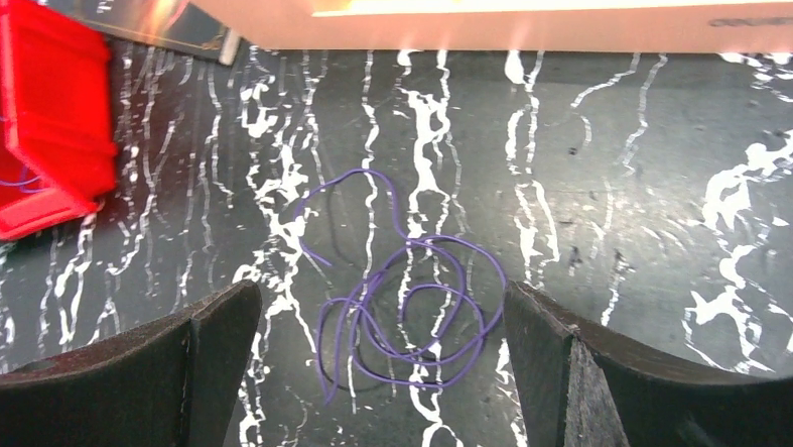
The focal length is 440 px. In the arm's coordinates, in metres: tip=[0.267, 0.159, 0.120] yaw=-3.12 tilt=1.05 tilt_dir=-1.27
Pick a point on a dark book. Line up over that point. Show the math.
Dark book: pixel (155, 18)
Going straight down, the gripper lands at: (465, 290)
Gap right in the image ≈ -0.251 m
Gap up in the image ≈ 0.221 m
Image right, in the arm's axes = (cos(yaw), sin(yaw)) = (cos(-3.12), sin(-3.12)) = (-1.000, -0.022)
Image up, in the arm's axes = (-sin(yaw), cos(yaw)) = (0.022, -1.000)
Move = gap right × image right + gap up × image up = -0.251 × (-1.000, -0.022) + 0.221 × (0.022, -1.000) = (0.256, -0.215) m
Goal = tip + move = (0.267, 0.159) + (0.256, -0.215) = (0.523, -0.056) m
Length of the move = √(0.256² + (-0.215)²) = 0.334 m
Lined up to begin with (within 0.02 m)? 0.334 ≥ 0.02, so no
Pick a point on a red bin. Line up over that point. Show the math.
Red bin: pixel (42, 124)
Going straight down, the gripper lands at: (465, 290)
Gap right in the image ≈ -0.298 m
Gap up in the image ≈ 0.121 m
Image right, in the arm's axes = (cos(yaw), sin(yaw)) = (cos(-3.12), sin(-3.12)) = (-1.000, -0.022)
Image up, in the arm's axes = (-sin(yaw), cos(yaw)) = (0.022, -1.000)
Move = gap right × image right + gap up × image up = -0.298 × (-1.000, -0.022) + 0.121 × (0.022, -1.000) = (0.301, -0.114) m
Goal = tip + move = (0.267, 0.159) + (0.301, -0.114) = (0.568, 0.045) m
Length of the move = √(0.301² + (-0.114)²) = 0.322 m
Lined up to begin with (within 0.02 m)? 0.322 ≥ 0.02, so no
